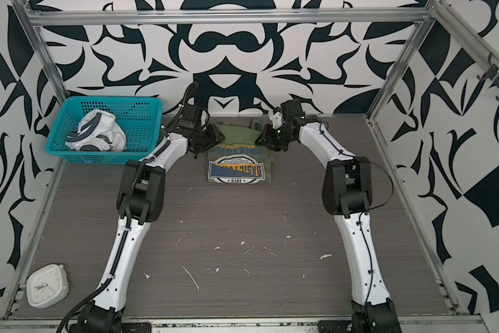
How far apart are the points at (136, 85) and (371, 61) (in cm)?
83.7
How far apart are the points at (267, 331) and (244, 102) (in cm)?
78.1
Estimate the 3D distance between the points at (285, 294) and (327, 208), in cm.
26.0
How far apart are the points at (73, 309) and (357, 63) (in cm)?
112.1
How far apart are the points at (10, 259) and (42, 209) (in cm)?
18.9
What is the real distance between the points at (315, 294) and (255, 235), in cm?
21.5
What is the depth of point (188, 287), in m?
0.84
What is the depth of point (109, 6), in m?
0.94
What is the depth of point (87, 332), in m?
0.66
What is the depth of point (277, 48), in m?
1.06
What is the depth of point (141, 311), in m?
0.80
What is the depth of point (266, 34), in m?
1.03
